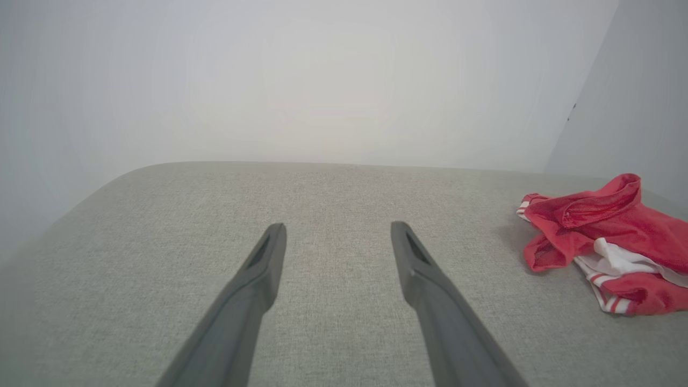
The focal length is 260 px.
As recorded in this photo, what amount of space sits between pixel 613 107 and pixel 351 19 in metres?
0.733

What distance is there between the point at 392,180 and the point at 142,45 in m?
0.586

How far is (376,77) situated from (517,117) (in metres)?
0.386

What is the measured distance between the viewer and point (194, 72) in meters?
0.559

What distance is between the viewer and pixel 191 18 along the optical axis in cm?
50.6

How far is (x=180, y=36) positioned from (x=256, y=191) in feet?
1.366

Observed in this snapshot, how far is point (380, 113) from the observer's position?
63.8 cm

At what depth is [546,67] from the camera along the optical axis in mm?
606

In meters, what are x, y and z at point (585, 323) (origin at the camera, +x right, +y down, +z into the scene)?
(0.217, 0.106, 0.225)

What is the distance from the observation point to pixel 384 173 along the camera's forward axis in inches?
17.92

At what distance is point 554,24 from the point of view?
560 millimetres

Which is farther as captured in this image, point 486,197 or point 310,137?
point 310,137

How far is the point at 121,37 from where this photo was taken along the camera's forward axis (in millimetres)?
511

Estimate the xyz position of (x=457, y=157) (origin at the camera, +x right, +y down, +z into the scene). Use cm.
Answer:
(30.8, -13.3, 71.3)

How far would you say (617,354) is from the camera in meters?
0.204

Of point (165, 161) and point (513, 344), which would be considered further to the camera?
point (165, 161)

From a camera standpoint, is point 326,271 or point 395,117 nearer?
point 326,271

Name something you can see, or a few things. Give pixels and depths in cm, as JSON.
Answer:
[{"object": "garment", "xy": [602, 237], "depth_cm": 27.5}]
